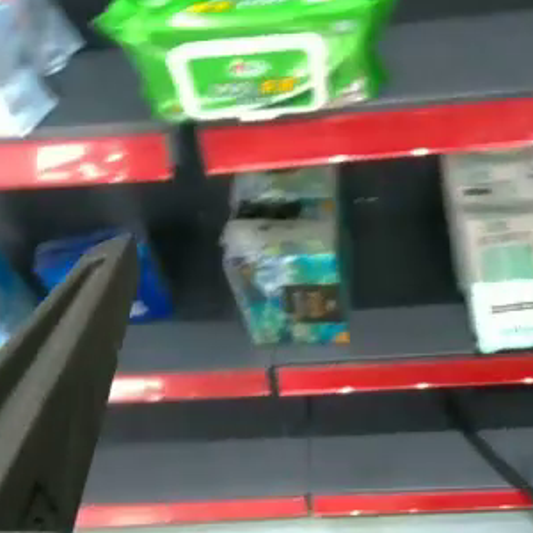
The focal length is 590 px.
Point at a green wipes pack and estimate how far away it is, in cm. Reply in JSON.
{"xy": [247, 36], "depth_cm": 43.1}
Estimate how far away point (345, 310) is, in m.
0.804
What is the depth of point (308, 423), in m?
1.123
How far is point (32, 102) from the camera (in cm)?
51.2
